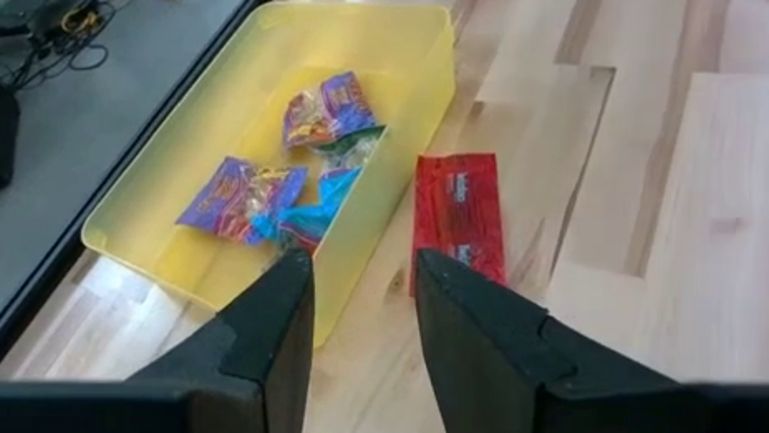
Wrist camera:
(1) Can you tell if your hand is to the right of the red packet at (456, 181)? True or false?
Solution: False
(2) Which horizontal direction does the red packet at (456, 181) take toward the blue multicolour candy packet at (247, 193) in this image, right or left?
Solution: Left
